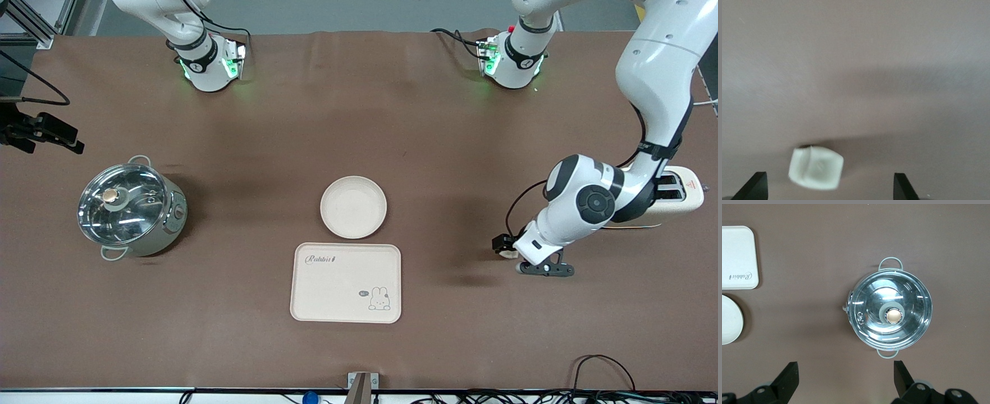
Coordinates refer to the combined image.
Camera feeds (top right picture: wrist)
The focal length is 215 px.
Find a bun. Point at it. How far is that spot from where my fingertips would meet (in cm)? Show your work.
Where the fingertips would meet: at (830, 185), depth ≈ 16.4 cm
Bun: at (815, 167), depth ≈ 23.9 cm
Forward = object depth − fingertip depth = 23.9 − 16.4 = 7.5 cm
Right of the fingertips ≈ -2.1 cm
Down from the fingertips ≈ 0.8 cm
Straight-line distance = √(forward² + right² + down²) = √(7.5² + (-2.1)² + 0.8²) = 7.8 cm
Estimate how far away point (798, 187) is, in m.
0.241
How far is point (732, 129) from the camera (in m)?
0.230
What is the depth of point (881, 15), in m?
0.224
